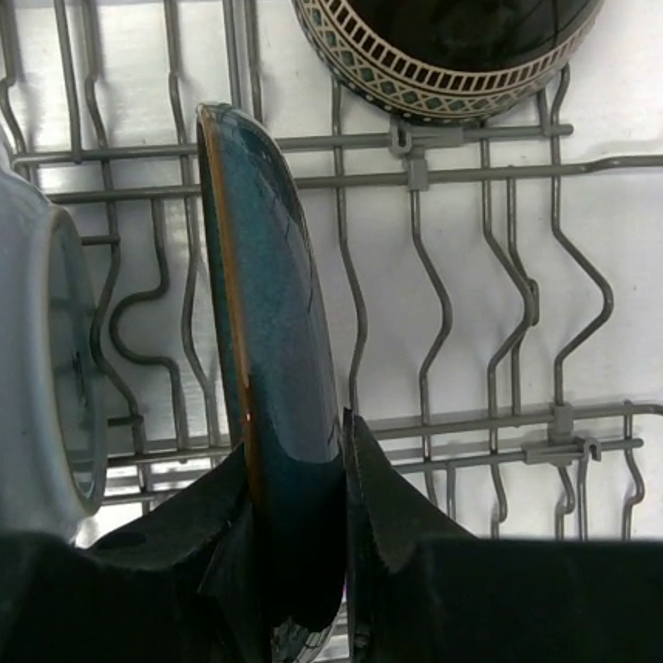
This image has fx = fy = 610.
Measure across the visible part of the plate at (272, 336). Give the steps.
True span ≈ 10.2 cm
Opposite edges: (239, 111), (318, 648)
Span in the image = √((318 - 239)² + (648 - 111)²) = 543 px
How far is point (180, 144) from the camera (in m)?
0.22
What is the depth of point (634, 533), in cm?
27.1
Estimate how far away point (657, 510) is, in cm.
27.1
